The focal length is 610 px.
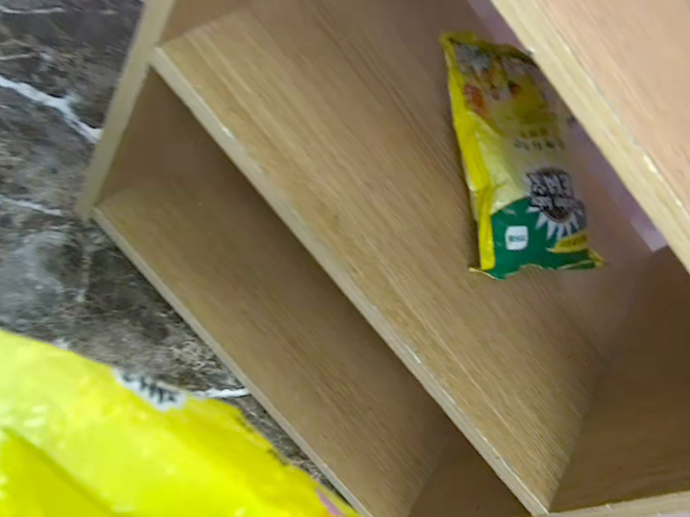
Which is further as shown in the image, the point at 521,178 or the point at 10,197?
the point at 10,197

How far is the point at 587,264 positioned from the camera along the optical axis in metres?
0.401

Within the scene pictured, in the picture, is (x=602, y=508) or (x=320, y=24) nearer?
(x=602, y=508)

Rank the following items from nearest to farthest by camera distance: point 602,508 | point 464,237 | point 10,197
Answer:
1. point 602,508
2. point 464,237
3. point 10,197

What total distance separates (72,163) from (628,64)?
37.4cm

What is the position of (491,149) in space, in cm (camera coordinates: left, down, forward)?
(-8.9, -5.9, 36.7)

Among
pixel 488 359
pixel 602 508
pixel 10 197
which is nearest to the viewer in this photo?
pixel 602 508

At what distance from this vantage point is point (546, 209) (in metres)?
0.368

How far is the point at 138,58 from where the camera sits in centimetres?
31.8

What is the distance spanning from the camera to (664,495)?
26.6 centimetres

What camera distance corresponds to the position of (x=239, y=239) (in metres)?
0.471

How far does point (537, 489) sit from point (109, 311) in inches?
11.55

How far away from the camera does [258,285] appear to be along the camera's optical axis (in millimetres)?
463

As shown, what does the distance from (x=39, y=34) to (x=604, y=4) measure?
0.414 m

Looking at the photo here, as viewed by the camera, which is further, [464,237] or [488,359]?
[464,237]

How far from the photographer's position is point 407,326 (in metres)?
0.319

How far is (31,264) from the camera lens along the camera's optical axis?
1.341 feet

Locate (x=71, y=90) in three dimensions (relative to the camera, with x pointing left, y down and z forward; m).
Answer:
(0.198, -0.112, 0.477)

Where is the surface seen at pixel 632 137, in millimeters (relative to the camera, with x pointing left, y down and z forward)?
(-95, -36, 198)

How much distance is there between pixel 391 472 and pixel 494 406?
15.6 centimetres

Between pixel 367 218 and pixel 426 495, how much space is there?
22.3cm

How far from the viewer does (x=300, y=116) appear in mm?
339

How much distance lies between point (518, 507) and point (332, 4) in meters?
0.304
